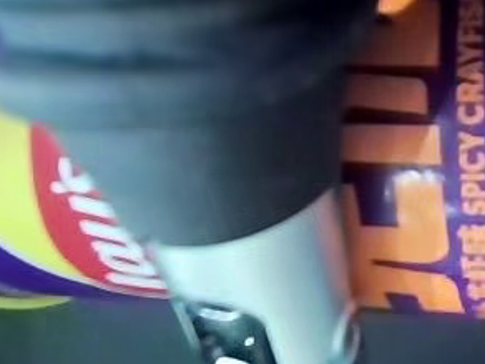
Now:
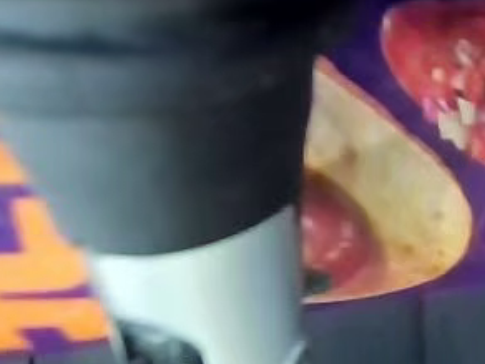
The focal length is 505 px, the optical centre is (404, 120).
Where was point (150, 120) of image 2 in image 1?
on the gripper
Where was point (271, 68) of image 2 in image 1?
on the gripper
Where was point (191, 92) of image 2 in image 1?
on the gripper
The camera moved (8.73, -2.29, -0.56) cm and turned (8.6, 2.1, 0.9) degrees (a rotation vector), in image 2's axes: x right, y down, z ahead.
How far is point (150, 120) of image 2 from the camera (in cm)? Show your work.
Match in image 1: it moves with the camera, so can't triangulate
Depth ≈ 5.6 cm
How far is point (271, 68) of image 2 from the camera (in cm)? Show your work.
Match in image 1: it moves with the camera, so can't triangulate
Depth ≈ 5.9 cm
